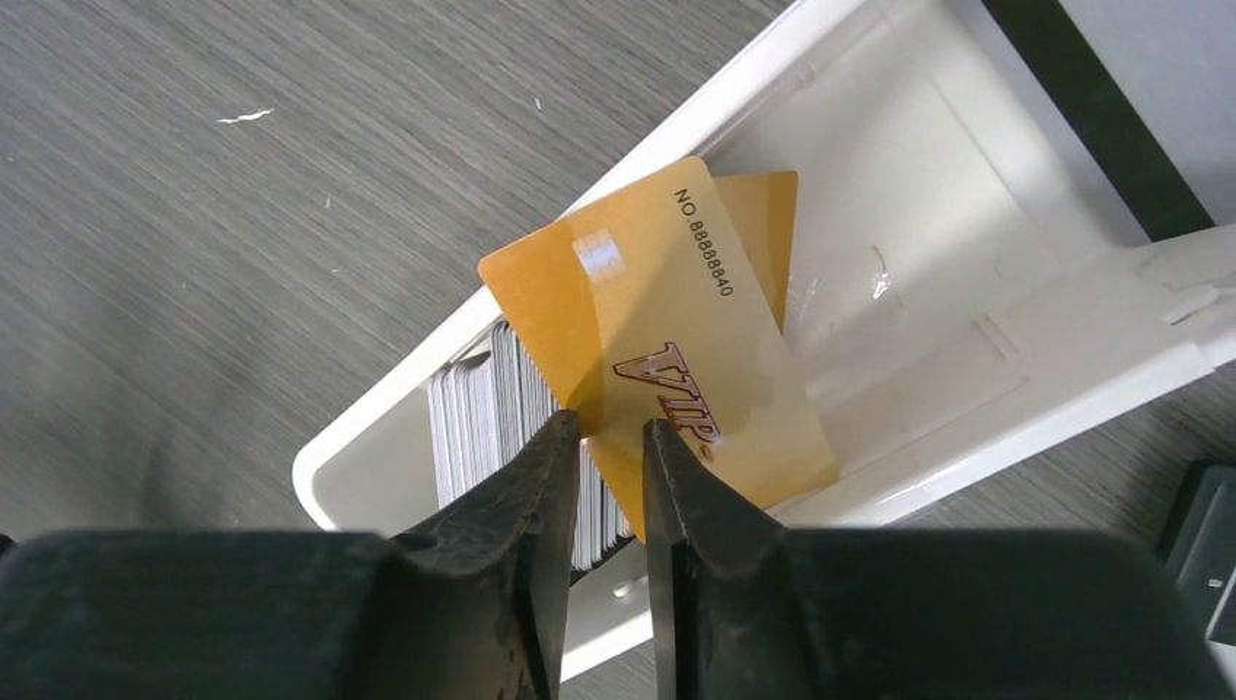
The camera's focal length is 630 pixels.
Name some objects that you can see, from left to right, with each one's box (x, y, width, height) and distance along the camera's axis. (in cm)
1. white plastic tray: [293, 0, 943, 678]; 17.4 cm
2. gold VIP card: [480, 158, 358, 380]; 13.6 cm

